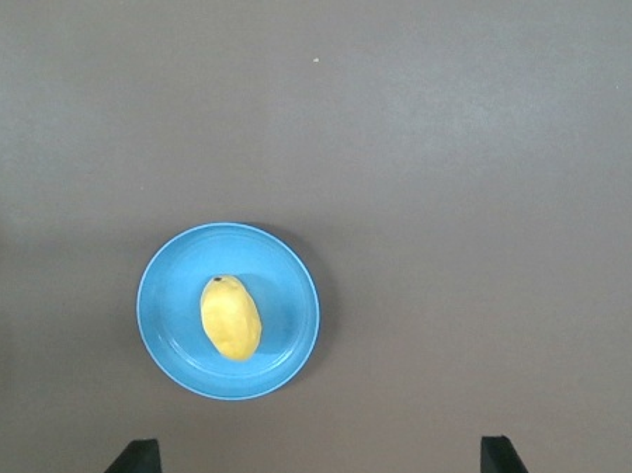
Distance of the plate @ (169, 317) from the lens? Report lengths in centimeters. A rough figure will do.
61 centimeters
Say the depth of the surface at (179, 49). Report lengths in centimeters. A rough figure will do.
58 centimeters
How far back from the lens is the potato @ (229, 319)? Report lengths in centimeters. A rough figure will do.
54 centimeters
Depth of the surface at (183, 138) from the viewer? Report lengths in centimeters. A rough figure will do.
59 centimeters
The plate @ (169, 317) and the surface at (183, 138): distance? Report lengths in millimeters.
196 millimeters
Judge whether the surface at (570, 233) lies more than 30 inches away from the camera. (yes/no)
No
